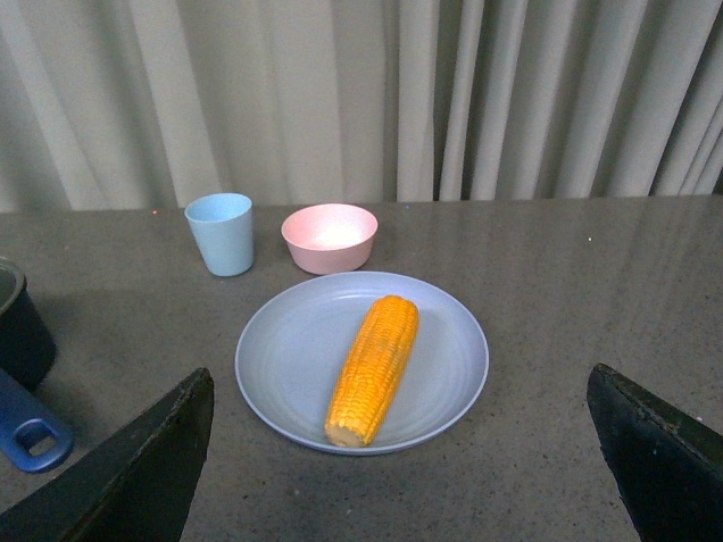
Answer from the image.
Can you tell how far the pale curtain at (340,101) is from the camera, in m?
Approximately 0.622m.

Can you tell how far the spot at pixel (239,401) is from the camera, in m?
Approximately 0.386m.

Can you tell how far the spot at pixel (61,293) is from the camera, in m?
Approximately 0.526m.

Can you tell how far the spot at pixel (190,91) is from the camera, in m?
Approximately 0.608m.

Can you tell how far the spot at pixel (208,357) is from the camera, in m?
Approximately 0.433m.

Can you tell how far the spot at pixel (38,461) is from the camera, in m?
Approximately 0.244m.

